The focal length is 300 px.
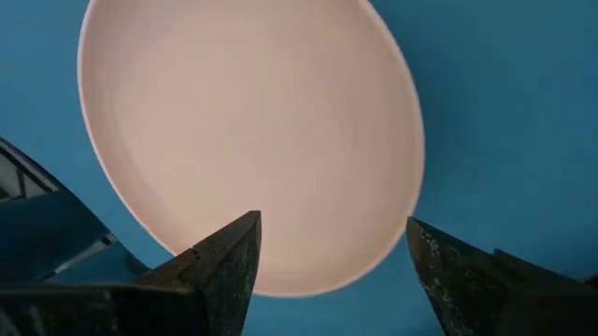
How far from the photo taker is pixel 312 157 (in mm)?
172

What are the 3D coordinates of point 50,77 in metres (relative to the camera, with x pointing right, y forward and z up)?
(-0.186, 0.223, 0.068)

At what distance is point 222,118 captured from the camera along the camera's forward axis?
186 millimetres

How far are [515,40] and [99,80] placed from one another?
216 millimetres

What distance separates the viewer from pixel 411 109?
0.13 metres

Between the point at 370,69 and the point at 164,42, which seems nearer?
the point at 370,69

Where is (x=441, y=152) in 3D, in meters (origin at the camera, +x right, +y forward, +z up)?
(0.072, 0.152, 0.009)

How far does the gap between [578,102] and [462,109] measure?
0.04 m

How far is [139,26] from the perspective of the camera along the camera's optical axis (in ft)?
0.54

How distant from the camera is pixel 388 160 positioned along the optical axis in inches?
5.68

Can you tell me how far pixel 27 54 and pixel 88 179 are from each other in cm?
10.4

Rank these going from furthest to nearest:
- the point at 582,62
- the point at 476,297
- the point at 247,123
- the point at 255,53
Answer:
1. the point at 247,123
2. the point at 255,53
3. the point at 582,62
4. the point at 476,297

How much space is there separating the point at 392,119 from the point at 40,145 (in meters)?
0.30

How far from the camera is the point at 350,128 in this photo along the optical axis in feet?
0.50

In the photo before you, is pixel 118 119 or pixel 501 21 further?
pixel 118 119

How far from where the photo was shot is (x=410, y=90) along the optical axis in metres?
0.12

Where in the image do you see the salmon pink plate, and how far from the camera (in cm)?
(249, 140), 18.5 cm

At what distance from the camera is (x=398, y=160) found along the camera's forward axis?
14.1 centimetres
